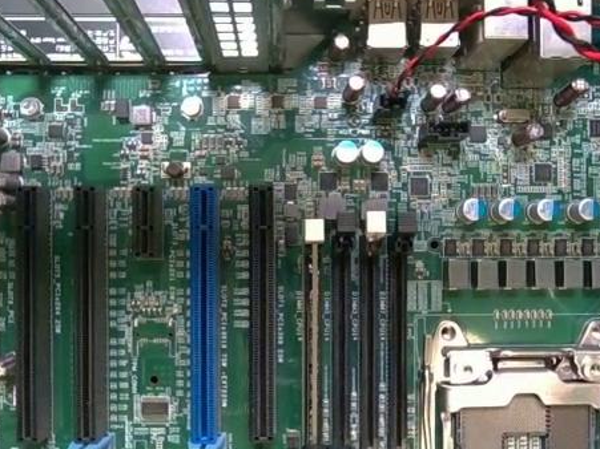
What depth does the camera see the ram located at <314, 336> at? I need it in millimeters. No need to be exact. Just the number.
184
Please report the distance between the lens and the processor socket located at <526, 439>. I need it in millimeters. No need to be exact. Just the number.
186
the camera and the spot at <531, 128> less than 260 mm apart? Reply YES or NO.
YES
